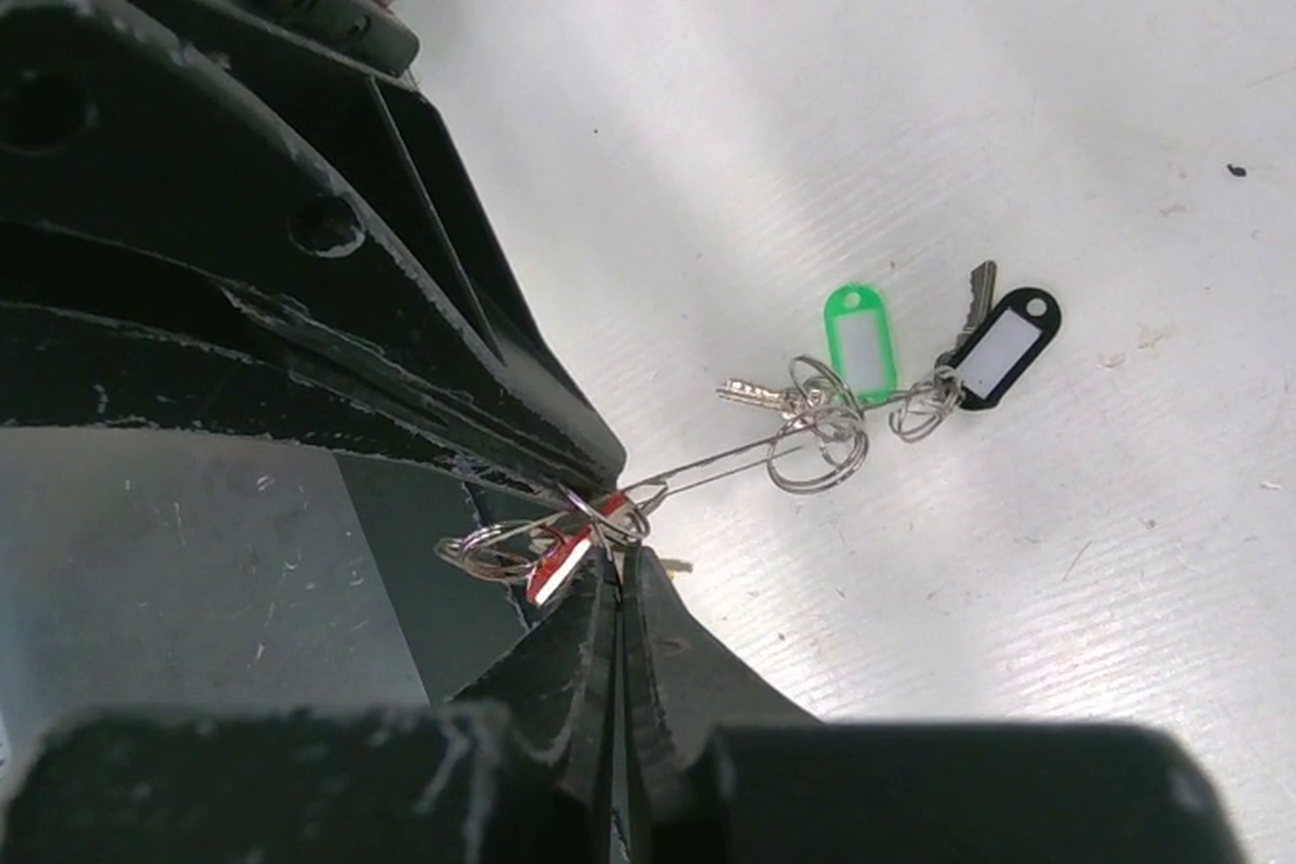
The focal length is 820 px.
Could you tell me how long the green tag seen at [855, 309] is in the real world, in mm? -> It measures roughly 45 millimetres.
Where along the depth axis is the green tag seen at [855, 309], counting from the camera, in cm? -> Its depth is about 30.8 centimetres.
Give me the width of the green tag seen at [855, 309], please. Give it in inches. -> It measures about 0.9 inches.
